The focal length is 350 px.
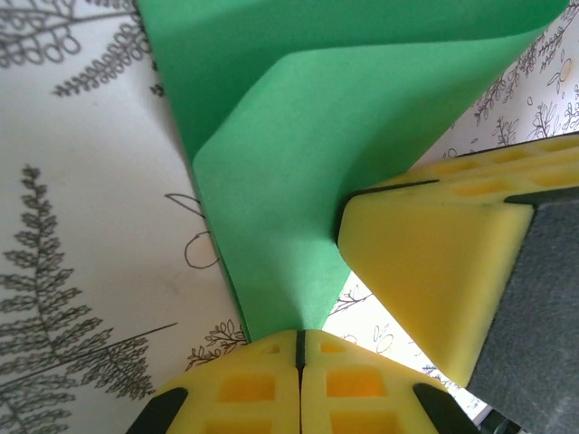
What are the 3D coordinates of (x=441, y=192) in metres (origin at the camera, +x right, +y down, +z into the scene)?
(0.029, -0.005, 0.068)

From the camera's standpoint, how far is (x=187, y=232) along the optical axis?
0.06 m

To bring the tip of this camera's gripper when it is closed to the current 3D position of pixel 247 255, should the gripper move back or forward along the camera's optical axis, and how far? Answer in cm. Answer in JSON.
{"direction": "back", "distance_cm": 2.1}

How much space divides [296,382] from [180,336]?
25mm

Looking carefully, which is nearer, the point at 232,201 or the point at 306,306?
the point at 232,201

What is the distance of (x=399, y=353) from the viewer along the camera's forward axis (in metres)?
0.14

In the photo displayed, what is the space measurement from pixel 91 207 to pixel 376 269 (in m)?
0.06

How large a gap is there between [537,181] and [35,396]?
0.09 m

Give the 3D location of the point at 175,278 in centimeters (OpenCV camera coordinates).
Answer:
(-2.2, 1.1, 6.6)

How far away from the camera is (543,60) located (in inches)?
4.97

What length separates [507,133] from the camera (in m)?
0.13

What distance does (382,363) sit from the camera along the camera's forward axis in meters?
0.07

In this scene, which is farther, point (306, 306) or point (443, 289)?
point (306, 306)

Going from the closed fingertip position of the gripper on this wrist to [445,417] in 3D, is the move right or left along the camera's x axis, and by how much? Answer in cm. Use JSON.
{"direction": "right", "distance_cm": 2.2}

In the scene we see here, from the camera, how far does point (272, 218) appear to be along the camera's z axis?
7.3 centimetres

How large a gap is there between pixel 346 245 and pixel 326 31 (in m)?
0.05

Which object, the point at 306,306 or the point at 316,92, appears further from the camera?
the point at 306,306

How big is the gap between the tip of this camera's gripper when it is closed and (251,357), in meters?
0.02

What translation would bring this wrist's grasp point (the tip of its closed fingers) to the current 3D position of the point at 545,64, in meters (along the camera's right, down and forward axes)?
(0.092, -0.091, 0.035)

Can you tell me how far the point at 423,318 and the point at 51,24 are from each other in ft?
0.24

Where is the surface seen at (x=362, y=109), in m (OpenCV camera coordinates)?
(0.015, -0.023, 0.075)

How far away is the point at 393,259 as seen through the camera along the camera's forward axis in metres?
0.07

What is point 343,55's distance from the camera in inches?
2.62

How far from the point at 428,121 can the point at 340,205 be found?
0.03m

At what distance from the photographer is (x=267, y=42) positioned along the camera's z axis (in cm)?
6.0
